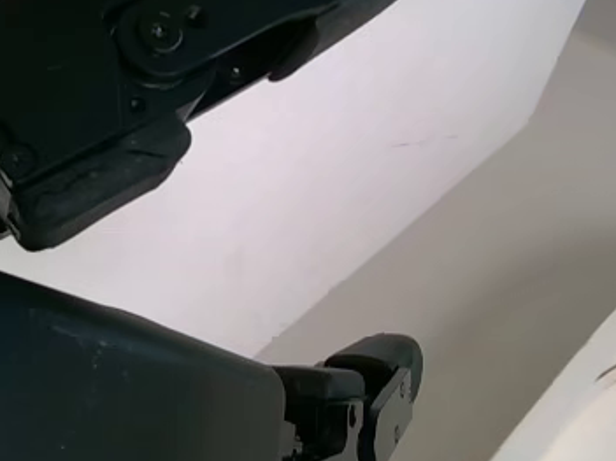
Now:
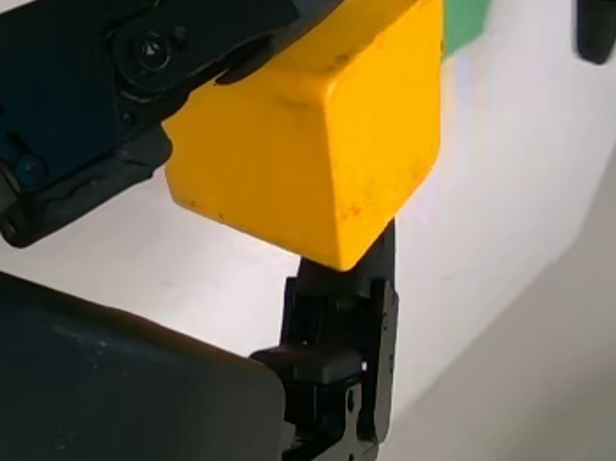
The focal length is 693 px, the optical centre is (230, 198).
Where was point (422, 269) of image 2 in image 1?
[372, 131]
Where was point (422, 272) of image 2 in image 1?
[372, 135]
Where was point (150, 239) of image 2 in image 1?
hidden
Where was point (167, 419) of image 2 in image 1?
on the gripper
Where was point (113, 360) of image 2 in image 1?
on the gripper
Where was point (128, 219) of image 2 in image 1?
hidden
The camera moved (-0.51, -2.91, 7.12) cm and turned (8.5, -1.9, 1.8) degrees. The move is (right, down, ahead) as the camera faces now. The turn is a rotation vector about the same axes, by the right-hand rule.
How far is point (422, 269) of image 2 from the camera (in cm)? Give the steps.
Match in image 1: (372, 131)
Lens distortion: small
Without the rotation = (372, 131) rotated by (-8.5, 1.9, -1.8) degrees = (395, 229)
Disparity in y = 229 − 269 = -40 px
Pixels from centre = 229 − 198 = 31 px
Depth = (focal length × move down − pixels from centre × move ahead) / disparity = (693 × (-2.91) − 31 × 7.12) / (-40) = (-2016.63 − 220.72) / (-40) = -2237.35 / (-40) = 55.9 cm
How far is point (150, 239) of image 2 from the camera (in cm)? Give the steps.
Match in image 1: hidden, so can't triangulate
Depth by eye ≈ 30.2 cm
